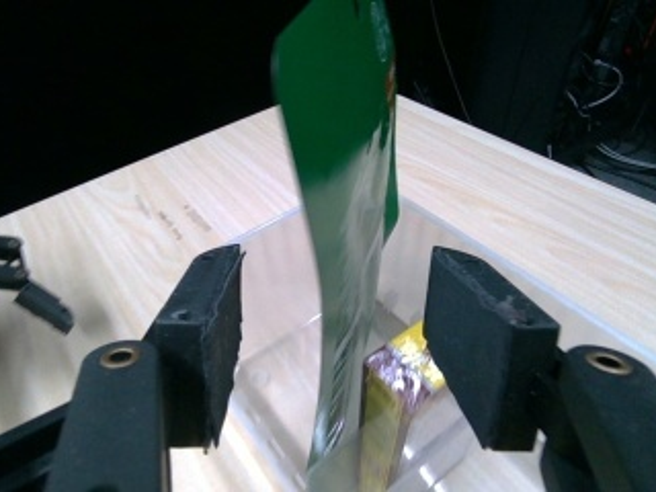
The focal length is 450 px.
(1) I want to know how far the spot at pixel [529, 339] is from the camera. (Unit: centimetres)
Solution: 7.2cm
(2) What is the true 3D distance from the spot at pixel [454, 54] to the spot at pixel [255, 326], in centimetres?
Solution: 130.3cm
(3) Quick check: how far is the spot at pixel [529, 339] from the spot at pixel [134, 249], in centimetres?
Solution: 37.7cm
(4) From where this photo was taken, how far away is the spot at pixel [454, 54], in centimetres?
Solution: 135.7cm
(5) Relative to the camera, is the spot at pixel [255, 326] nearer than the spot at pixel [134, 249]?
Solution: Yes
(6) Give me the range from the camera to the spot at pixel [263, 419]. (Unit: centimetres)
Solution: 26.7cm
